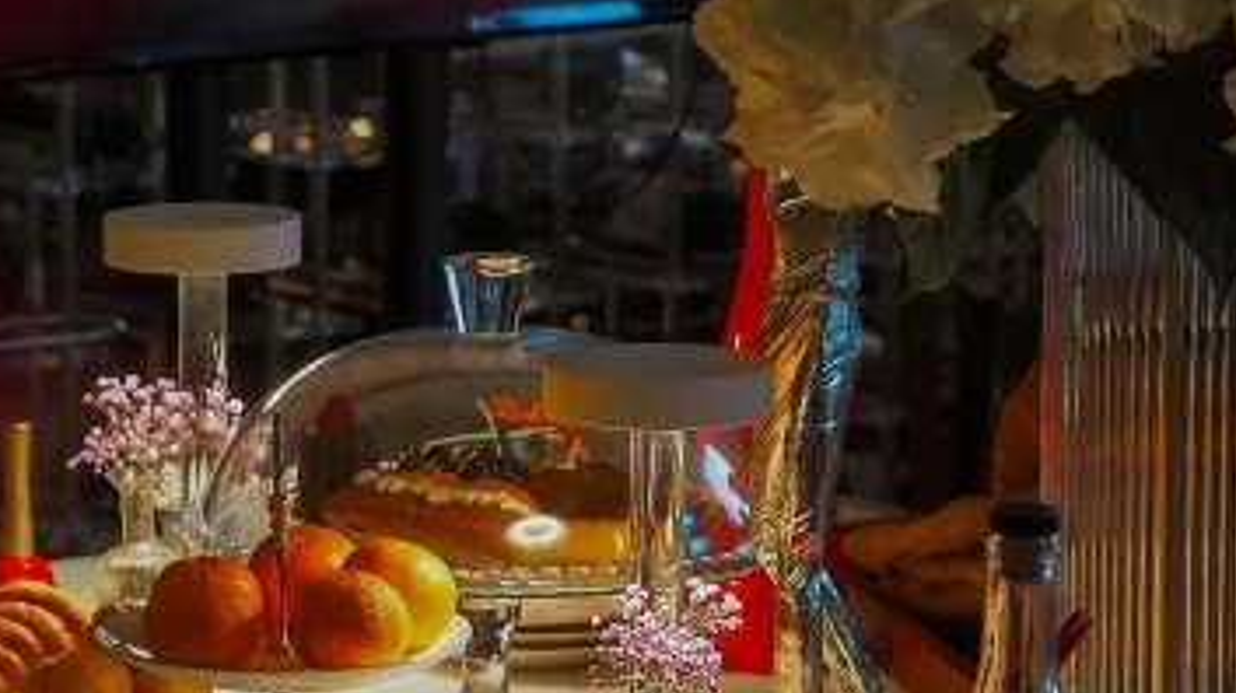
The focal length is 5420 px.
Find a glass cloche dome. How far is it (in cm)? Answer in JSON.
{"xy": [463, 456], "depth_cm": 306.3}
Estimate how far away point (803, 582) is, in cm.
283.9
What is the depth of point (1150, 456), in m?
2.661
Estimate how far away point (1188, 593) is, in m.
2.661
